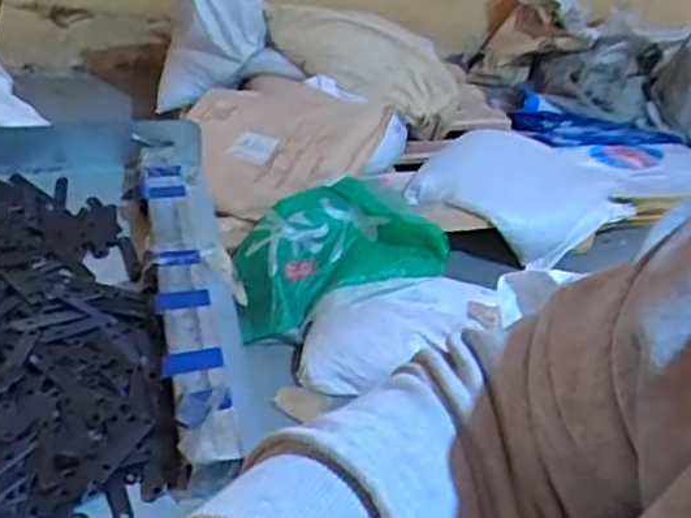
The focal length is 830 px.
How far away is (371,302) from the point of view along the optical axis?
69.21 inches

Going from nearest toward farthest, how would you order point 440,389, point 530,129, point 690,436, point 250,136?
1. point 690,436
2. point 440,389
3. point 250,136
4. point 530,129

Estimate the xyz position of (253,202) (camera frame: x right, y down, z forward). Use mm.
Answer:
(-218, -134, 1958)

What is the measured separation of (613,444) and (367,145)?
1.866 meters

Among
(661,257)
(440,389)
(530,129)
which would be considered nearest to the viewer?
(661,257)

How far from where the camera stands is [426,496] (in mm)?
304

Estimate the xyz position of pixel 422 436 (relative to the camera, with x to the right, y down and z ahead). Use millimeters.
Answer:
(30, 69, 321)

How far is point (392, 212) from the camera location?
1.913 meters

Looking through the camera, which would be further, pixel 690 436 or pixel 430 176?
pixel 430 176

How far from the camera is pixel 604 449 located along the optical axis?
0.298m

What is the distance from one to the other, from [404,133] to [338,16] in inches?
17.07

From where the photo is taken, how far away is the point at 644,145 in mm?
2617

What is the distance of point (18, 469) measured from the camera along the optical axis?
39.8 centimetres

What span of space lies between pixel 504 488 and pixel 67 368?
0.256 m

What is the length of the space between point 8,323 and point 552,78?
2605 mm

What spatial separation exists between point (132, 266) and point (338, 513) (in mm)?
310

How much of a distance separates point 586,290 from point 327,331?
1.392 m

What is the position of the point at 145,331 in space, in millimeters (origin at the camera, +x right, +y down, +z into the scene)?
(-119, 43, 492)

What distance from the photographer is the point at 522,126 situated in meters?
2.624

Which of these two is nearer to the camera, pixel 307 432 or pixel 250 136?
pixel 307 432

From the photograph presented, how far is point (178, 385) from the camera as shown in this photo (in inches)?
17.14

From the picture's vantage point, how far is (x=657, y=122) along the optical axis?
8.733 feet

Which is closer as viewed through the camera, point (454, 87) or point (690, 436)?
point (690, 436)
